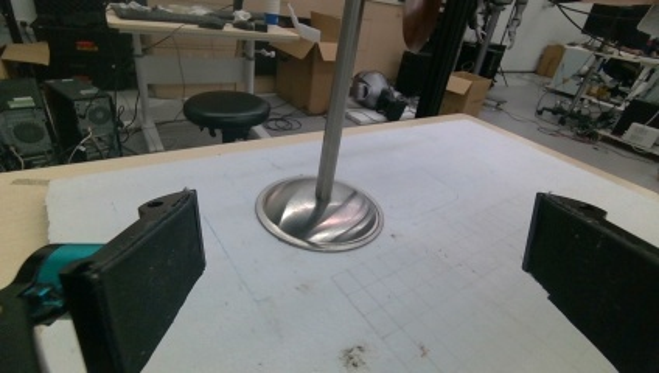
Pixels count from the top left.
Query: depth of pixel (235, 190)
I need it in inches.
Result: about 16.0 inches
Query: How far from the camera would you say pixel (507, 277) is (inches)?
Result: about 13.4 inches
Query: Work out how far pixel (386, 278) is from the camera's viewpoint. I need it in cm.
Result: about 31.4 centimeters
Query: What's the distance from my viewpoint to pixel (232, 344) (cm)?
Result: about 23.8 centimeters
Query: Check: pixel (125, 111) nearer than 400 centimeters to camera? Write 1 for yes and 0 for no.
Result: 1
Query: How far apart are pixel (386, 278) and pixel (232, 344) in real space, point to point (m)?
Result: about 0.146 meters
